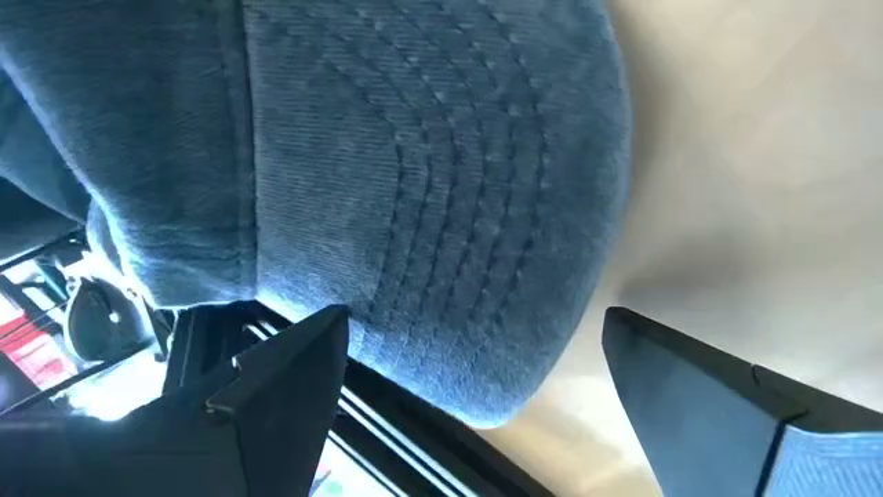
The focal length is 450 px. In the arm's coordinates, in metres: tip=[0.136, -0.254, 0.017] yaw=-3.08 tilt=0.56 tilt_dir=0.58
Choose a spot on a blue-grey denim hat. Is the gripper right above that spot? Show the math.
Blue-grey denim hat: pixel (414, 180)
Spot straight below the gripper: (489, 326)
Offset right in the picture ≈ -0.020 m
Offset up in the picture ≈ 0.035 m
Picture right, in the arm's axes = (cos(yaw), sin(yaw)) = (cos(-3.08), sin(-3.08)) = (-0.998, -0.062)
Picture up, in the arm's axes = (-sin(yaw), cos(yaw)) = (0.062, -0.998)
Move = offset right × picture right + offset up × picture up = -0.020 × (-0.998, -0.062) + 0.035 × (0.062, -0.998) = (0.022, -0.034) m
New position = tip + move = (0.136, -0.254) + (0.022, -0.034) = (0.158, -0.288) m
Distance to move = √(0.022² + (-0.034)²) = 0.040 m
Lined up (within 0.02 m)? 0.040 ≥ 0.02, so no
